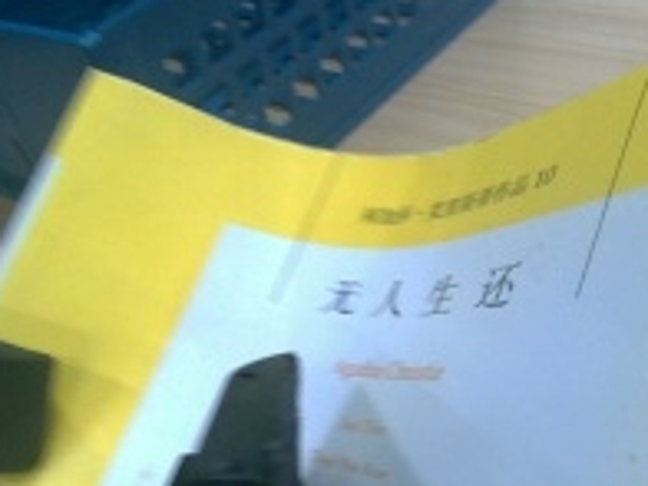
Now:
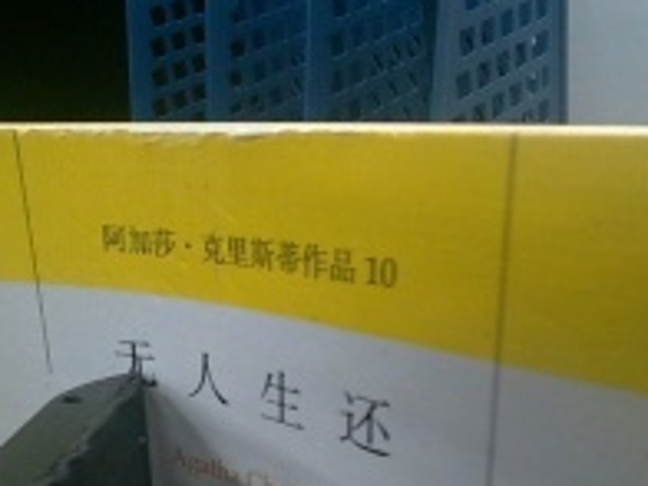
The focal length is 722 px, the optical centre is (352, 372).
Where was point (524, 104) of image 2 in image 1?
out of view
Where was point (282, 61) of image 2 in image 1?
out of view
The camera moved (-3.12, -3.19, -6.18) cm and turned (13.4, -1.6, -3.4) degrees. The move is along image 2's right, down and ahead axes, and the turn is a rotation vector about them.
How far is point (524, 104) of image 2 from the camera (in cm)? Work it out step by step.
In image 1: out of view, so can't triangulate
Estimated depth: about 38.2 cm
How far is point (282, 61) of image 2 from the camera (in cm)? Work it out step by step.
In image 1: out of view, so can't triangulate
Estimated depth: about 46.4 cm
